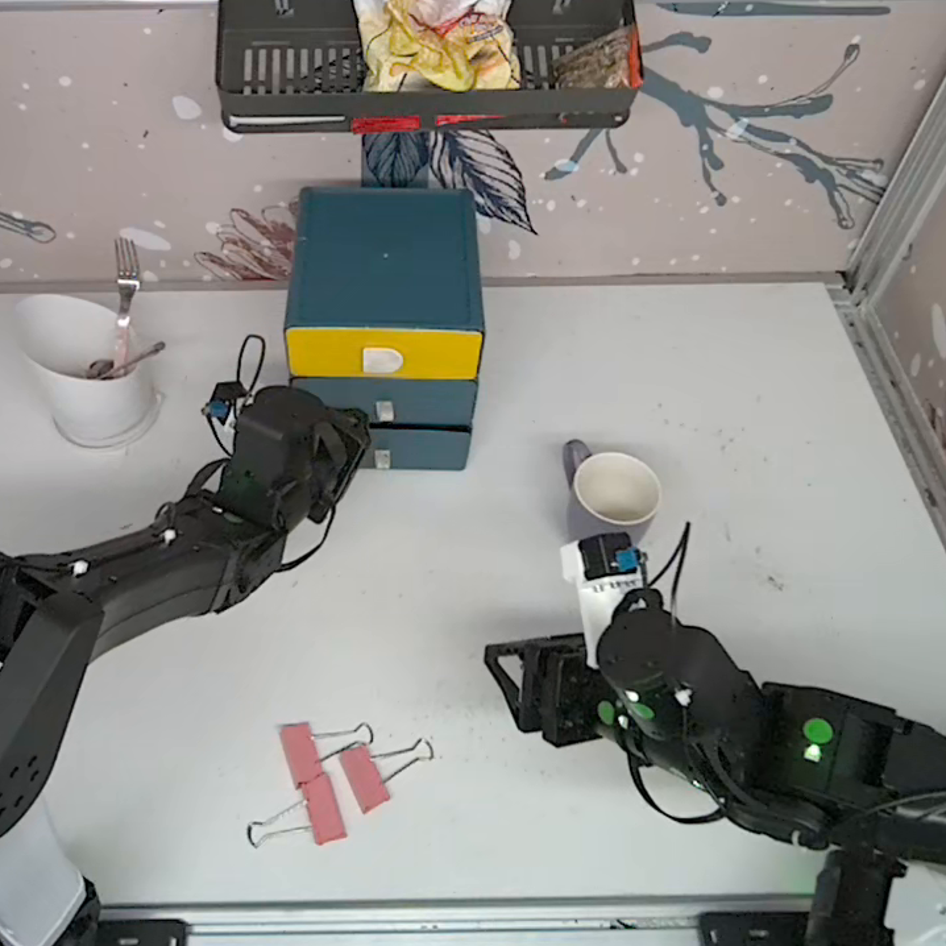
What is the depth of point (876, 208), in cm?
119.3
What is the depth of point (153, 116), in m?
1.10
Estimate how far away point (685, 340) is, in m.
1.18
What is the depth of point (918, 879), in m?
0.64
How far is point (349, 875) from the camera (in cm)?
80.0
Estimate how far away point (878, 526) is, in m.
1.00
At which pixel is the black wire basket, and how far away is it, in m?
(589, 77), 0.908 m
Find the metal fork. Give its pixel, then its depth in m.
(128, 258), 1.043 m
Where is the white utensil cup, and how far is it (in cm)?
(115, 402), 100.1 cm
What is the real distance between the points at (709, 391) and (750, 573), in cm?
23.2
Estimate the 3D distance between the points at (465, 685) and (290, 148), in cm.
63.8
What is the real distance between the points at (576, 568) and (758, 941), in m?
0.34
